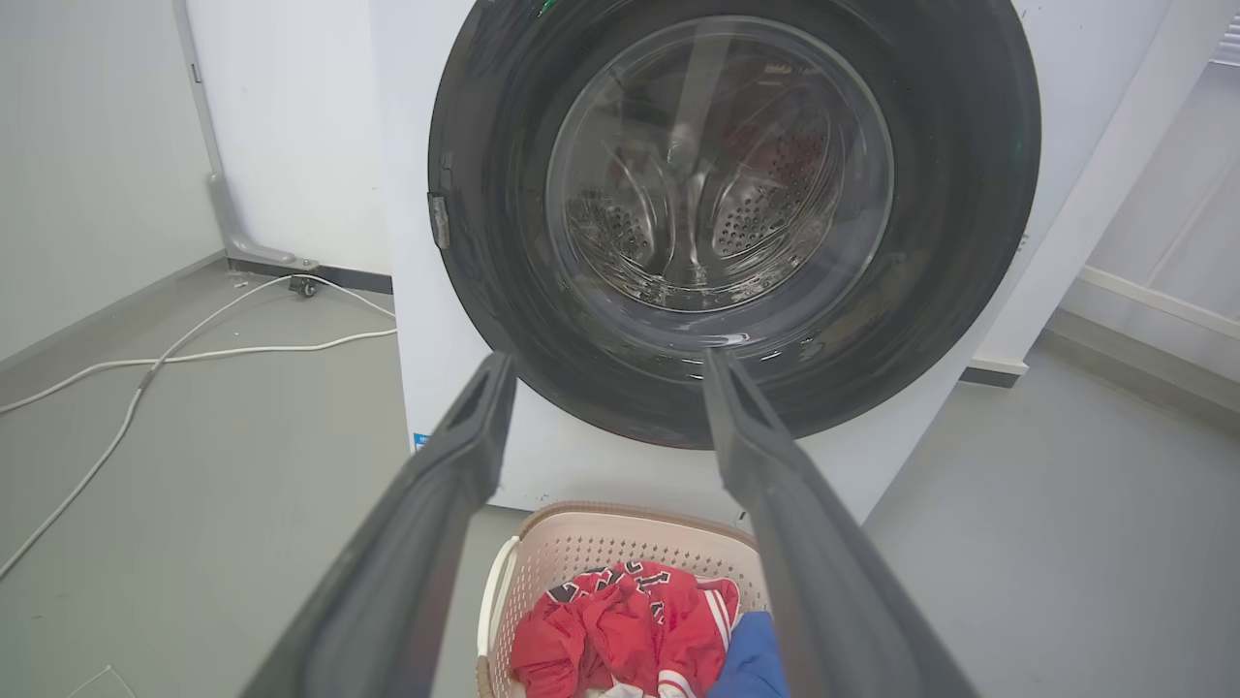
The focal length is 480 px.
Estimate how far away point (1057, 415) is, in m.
1.122
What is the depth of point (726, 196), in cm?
46.5
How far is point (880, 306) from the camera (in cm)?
43.7
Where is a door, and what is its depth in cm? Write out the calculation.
Pixel: (969, 195)
Endpoints: (431, 224), (1025, 224)
Apparent span = 1025 - 431 = 594 px
True span ≈ 49.3 cm
Distance from the camera = focal length * true span / apparent span = 480 * 49.3 / 594 = 39.8 cm
